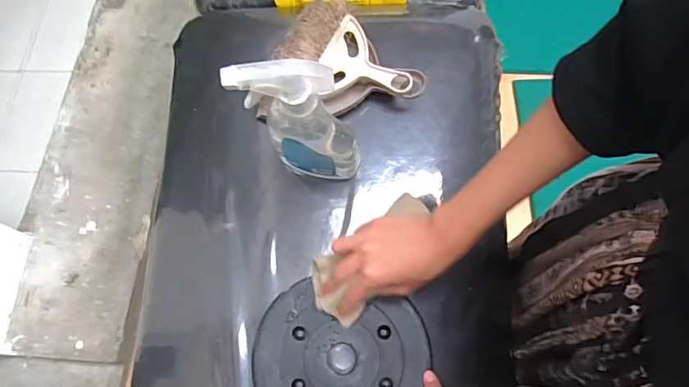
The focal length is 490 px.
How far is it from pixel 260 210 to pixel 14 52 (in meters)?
1.719

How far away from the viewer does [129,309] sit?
1158 millimetres

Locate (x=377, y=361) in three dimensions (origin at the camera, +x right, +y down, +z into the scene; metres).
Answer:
(0.034, 0.174, 0.512)

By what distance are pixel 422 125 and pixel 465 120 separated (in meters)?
0.059

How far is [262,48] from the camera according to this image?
685 mm

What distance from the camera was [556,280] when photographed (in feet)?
1.697

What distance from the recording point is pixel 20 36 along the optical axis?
1.820 metres

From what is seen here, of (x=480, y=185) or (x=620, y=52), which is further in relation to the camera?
(x=480, y=185)

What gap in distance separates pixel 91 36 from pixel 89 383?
0.977 metres

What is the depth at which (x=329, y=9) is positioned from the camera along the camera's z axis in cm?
62.1

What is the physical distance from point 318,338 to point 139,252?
2.751ft

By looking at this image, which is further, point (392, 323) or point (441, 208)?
point (392, 323)

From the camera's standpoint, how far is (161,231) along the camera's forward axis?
24.32 inches

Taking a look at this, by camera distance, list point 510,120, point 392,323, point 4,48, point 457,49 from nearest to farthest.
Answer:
1. point 392,323
2. point 457,49
3. point 510,120
4. point 4,48

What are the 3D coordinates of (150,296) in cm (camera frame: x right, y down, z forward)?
(-23.6, 12.5, 60.2)

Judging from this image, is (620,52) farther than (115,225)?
No

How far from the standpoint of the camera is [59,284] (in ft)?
3.837

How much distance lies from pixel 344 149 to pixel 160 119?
0.981m

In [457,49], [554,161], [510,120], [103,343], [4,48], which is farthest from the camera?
[4,48]

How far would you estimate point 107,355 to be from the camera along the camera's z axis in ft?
3.626

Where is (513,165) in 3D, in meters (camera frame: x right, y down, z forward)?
(0.142, -0.024, 0.416)

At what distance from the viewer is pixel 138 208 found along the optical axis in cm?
124.4

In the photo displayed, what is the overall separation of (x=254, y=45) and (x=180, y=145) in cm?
17.4
